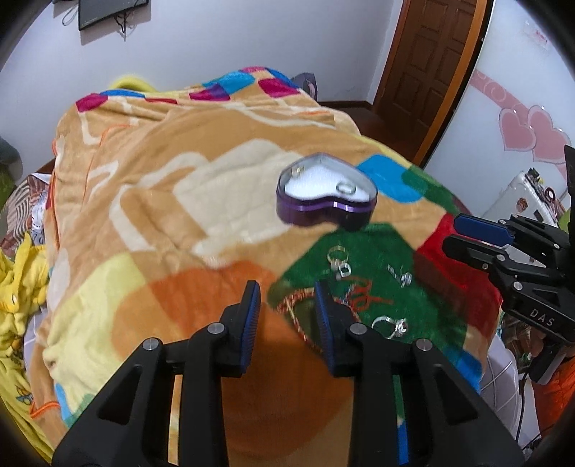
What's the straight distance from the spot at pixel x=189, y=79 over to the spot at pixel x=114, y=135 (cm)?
Around 100.0 cm

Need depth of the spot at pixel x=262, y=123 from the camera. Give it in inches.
Around 12.2 in

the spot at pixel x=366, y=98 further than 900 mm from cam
Yep

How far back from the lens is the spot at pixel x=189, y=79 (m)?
Around 0.993 m

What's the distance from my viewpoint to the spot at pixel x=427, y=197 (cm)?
Around 26.5 cm

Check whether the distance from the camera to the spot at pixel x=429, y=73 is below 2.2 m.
Yep

